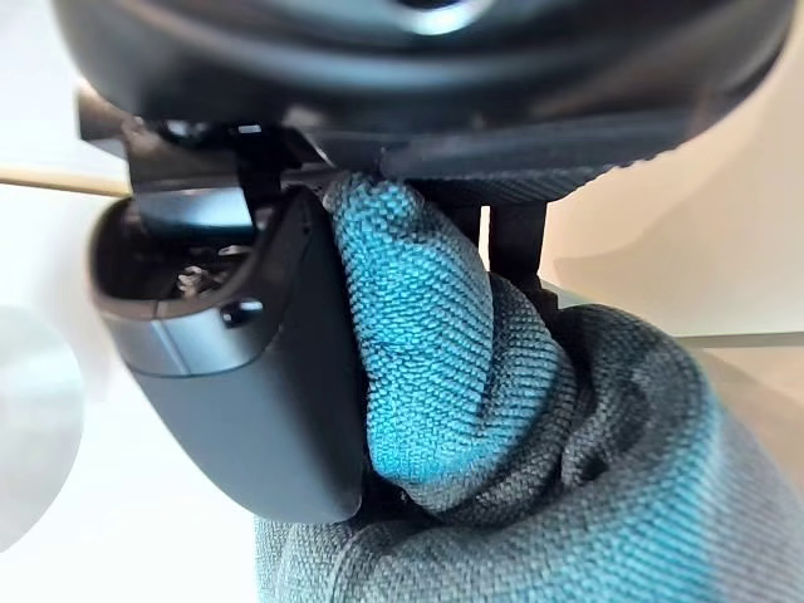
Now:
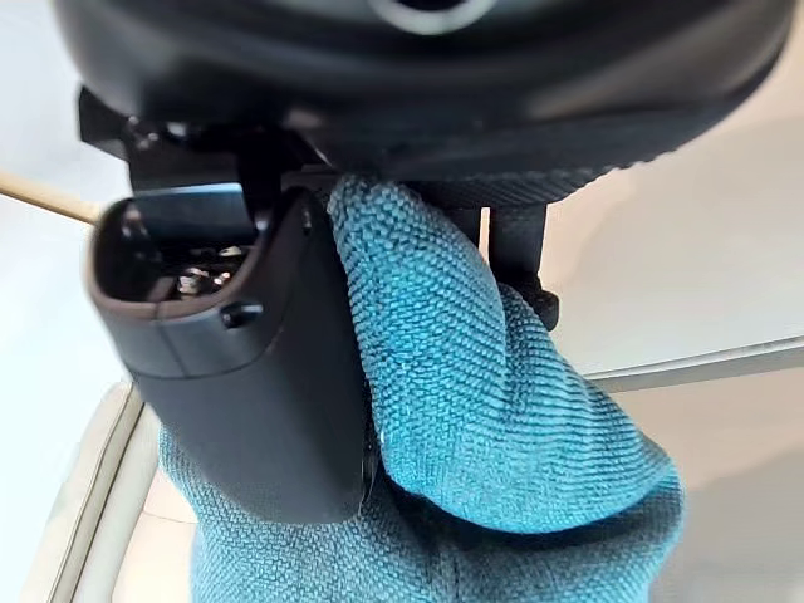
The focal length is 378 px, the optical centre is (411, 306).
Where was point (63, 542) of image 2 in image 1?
hidden
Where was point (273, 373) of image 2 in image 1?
on the gripper
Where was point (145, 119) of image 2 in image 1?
on the gripper
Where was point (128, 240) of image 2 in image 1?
on the gripper
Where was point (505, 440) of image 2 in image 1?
moved
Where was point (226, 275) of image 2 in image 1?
on the gripper
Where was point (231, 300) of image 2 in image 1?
on the gripper
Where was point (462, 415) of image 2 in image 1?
moved
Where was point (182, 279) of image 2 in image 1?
on the gripper
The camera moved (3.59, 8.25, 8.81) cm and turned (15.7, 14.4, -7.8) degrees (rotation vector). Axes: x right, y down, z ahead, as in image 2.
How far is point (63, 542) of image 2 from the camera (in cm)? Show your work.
Match in image 1: hidden, so can't triangulate
Depth by eye ≈ 44.0 cm
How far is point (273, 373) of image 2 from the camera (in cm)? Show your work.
Match in image 1: it moves with the camera, so can't triangulate
Depth by eye ≈ 5.2 cm
